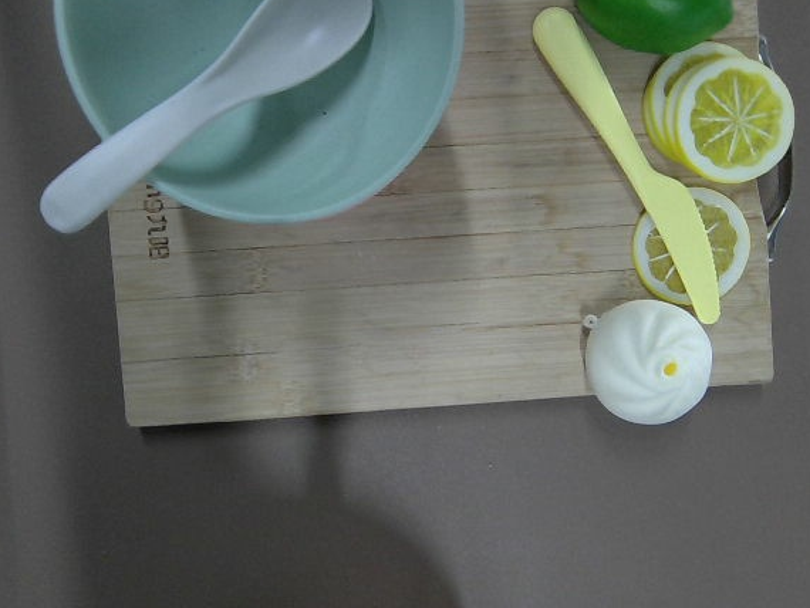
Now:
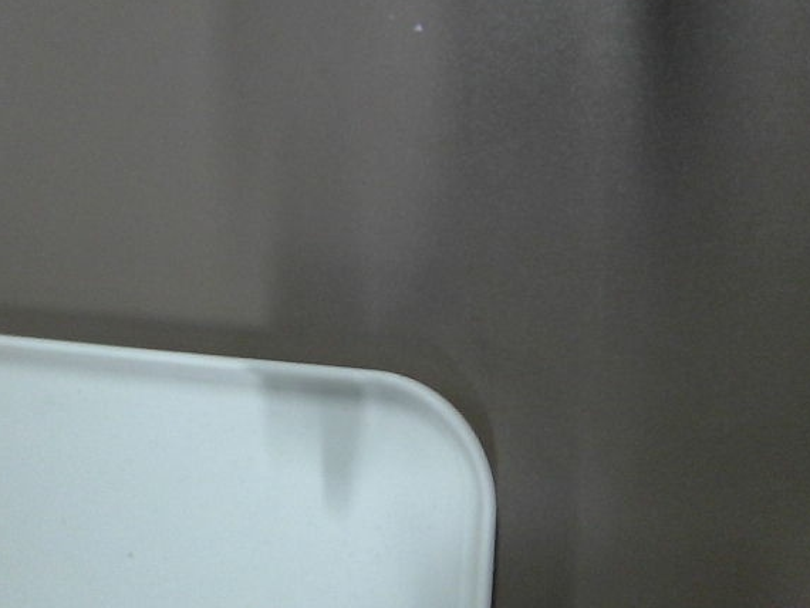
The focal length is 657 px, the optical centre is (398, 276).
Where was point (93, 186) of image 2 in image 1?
out of view
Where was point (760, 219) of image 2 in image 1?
[63, 111]
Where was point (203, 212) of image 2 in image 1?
out of view
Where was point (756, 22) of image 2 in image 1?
[50, 11]
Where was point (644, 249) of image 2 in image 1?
[10, 131]
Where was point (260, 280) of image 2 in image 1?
out of view
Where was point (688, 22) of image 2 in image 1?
[18, 11]
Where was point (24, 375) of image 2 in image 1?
out of view
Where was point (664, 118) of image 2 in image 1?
[12, 62]
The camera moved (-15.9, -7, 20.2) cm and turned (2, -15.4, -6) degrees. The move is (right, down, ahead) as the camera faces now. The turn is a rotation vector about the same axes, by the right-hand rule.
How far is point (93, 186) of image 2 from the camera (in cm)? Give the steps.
In image 1: out of view, so can't triangulate
Estimated depth ≈ 21.8 cm
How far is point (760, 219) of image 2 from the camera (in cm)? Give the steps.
In image 1: (63, 111)
Lens distortion: small
With the camera's turn undone = (63, 111) rotated by (-2, 15.4, 6) degrees = (280, 126)
Shift in x = 280 − 760 = -480 px
Pixels from centre = 280 − 398 = -118 px
Depth = (focal length × move right − pixels from centre × move ahead) / shift = (657 × (-15.9) − (-118) × 20.2) / (-480) = (-10446.3 − (-2383.6)) / (-480) = -8062.7 / (-480) = 16.8 cm
